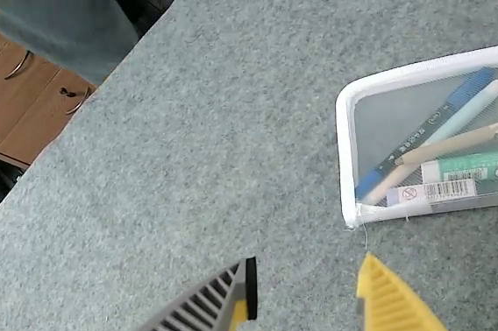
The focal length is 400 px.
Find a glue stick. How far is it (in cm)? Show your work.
Location: (492, 164)
Opposite edges: (485, 153), (489, 180)
Apparent span = √((489 − 485)² + (180 − 153)²) = 27 px
Real span ≈ 2.0 cm
Depth = focal length × real span ÷ apparent span = 400 × 2.0 ÷ 27 = 29.6 cm
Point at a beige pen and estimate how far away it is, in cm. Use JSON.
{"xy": [487, 136], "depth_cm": 29.7}
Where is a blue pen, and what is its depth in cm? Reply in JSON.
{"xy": [436, 122], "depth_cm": 31.5}
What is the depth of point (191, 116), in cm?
41.9
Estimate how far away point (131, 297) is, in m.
0.38
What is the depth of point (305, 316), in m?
0.31
